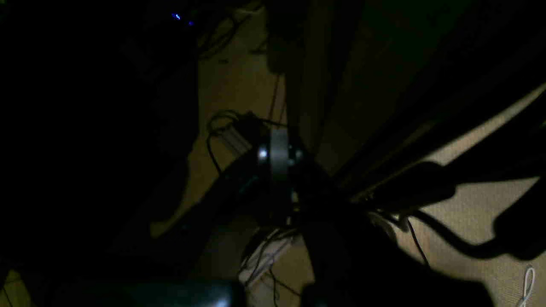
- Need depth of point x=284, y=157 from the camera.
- Along the camera's viewing axis, point x=284, y=157 is 3.8 in out.
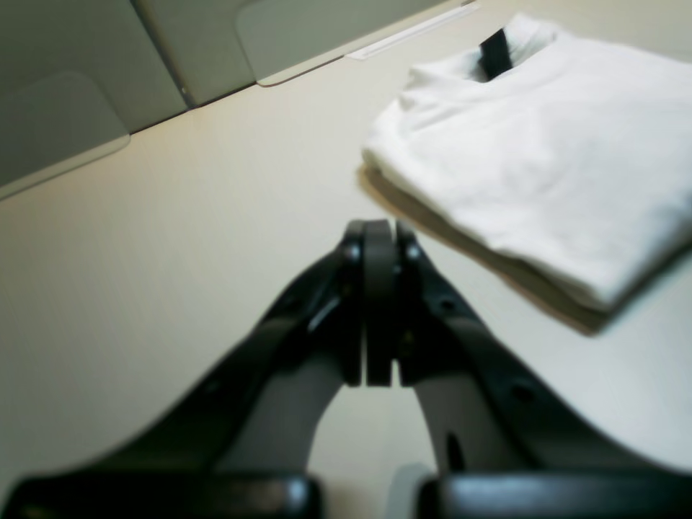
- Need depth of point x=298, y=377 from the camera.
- Along the camera's viewing axis, point x=298, y=377 is 3.1 in out.
